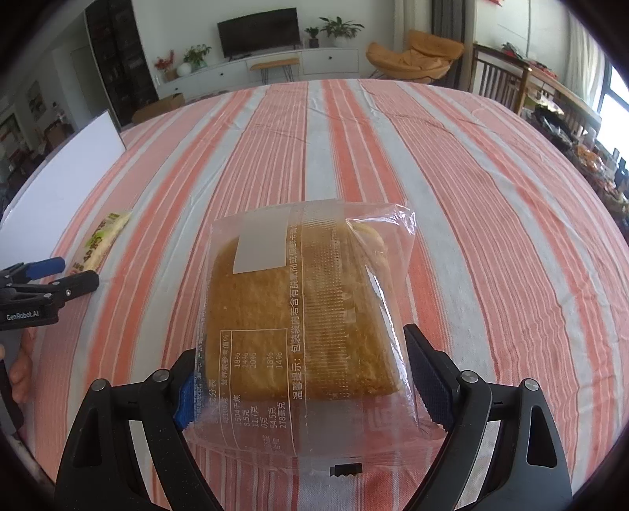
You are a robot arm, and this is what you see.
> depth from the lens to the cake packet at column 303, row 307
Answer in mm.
That's 81 mm.
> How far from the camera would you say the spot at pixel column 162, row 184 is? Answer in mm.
The camera is 226 mm from the spot at pixel column 162, row 184.
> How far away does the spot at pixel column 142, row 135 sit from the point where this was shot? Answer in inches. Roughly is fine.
That's 15 in.
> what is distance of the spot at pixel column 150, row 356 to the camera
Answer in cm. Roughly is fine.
That's 12 cm.
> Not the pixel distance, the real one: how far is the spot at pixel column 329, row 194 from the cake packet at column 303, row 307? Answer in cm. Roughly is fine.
Around 13 cm.
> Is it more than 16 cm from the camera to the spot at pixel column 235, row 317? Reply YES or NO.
NO
